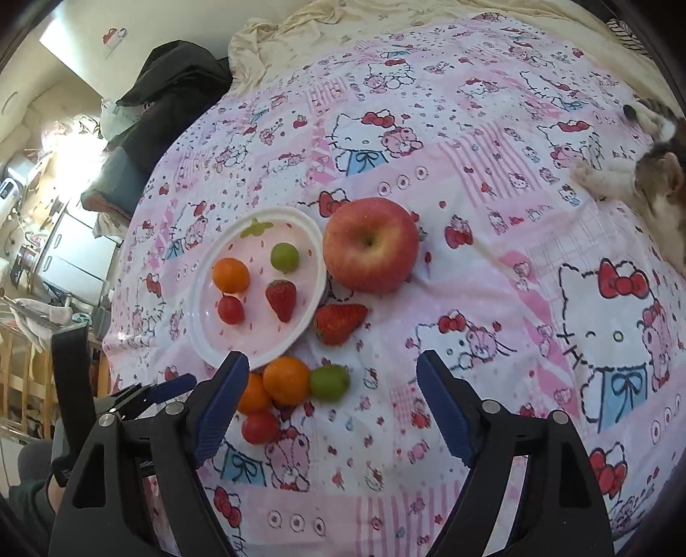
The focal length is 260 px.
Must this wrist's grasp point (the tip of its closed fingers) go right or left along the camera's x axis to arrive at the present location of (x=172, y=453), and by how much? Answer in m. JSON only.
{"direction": "left", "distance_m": 0.044}

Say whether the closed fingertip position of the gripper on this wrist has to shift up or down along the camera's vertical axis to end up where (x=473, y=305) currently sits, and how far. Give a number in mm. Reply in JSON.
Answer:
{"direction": "up", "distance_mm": 21}

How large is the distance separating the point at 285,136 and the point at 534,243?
39.8cm

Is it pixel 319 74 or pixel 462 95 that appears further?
pixel 319 74

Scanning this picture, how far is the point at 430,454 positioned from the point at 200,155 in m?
0.648

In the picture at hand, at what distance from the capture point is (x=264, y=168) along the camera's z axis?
1.227 feet

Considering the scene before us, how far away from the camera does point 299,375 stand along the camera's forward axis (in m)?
0.204

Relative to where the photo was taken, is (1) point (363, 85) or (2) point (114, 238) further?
(2) point (114, 238)

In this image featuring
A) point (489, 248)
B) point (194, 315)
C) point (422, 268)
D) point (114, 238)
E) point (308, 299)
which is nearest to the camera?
point (489, 248)

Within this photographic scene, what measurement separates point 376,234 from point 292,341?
114mm

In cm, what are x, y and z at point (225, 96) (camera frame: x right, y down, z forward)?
(-37.5, -66.3, 69.7)

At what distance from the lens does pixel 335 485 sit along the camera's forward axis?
162 mm

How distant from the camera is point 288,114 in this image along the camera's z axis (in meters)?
0.418

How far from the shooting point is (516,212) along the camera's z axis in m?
0.183

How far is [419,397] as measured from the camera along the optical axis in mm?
162

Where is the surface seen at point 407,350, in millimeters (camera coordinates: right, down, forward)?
(55, 49, 187)

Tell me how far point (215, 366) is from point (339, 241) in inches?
6.97

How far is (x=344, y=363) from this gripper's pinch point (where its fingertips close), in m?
0.094

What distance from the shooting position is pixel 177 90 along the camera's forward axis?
71.7 centimetres

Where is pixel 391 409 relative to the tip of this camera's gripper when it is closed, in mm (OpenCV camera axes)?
(42, 55, 45)

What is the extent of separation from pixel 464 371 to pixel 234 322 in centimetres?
23.8

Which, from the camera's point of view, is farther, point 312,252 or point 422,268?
point 312,252

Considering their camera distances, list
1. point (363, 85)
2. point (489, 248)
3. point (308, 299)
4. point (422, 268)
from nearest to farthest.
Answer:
1. point (489, 248)
2. point (422, 268)
3. point (308, 299)
4. point (363, 85)

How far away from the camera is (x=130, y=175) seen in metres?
0.486

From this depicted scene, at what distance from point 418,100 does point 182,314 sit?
0.451 meters

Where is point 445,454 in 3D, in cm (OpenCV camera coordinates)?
(7.6, 11.4, 13.9)

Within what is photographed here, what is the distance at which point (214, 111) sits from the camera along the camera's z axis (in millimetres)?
590
